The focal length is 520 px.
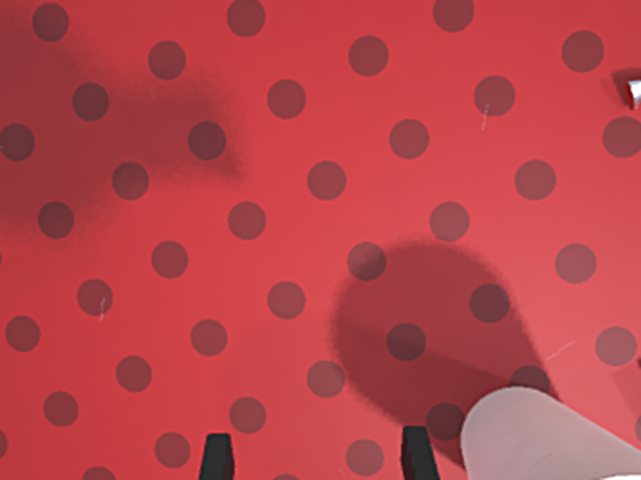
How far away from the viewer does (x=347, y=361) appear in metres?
0.241

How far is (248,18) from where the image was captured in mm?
235

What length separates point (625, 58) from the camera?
8.94 inches

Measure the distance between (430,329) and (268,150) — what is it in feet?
0.362

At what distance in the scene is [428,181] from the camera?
23.5 centimetres

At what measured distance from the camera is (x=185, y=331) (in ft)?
0.803

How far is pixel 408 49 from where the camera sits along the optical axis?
0.232m

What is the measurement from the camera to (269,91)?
236 mm

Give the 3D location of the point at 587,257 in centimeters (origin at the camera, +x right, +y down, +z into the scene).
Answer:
(11.8, 0.8, 23.3)

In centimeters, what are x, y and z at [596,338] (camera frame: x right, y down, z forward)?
(12.3, 4.4, 23.5)

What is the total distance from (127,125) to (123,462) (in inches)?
6.38

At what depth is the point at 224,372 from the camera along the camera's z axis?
0.803ft

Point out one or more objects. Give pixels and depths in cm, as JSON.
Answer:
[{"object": "cup", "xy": [571, 464], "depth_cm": 15.1}]

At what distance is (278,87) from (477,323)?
14.0 centimetres
